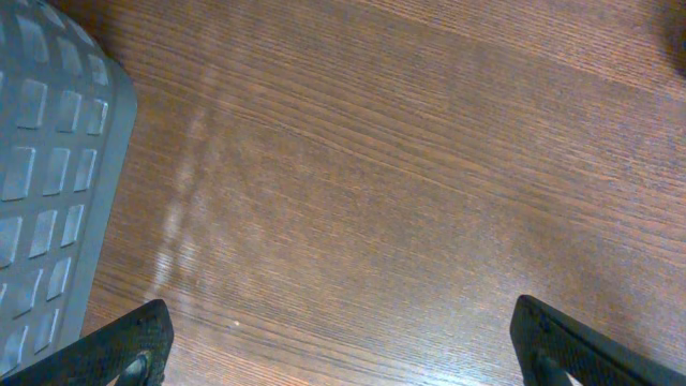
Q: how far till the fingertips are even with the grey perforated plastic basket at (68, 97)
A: Around 117 mm.
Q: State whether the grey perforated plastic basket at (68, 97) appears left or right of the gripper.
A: Left.
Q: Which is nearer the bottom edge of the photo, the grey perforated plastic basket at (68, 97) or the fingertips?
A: The fingertips.
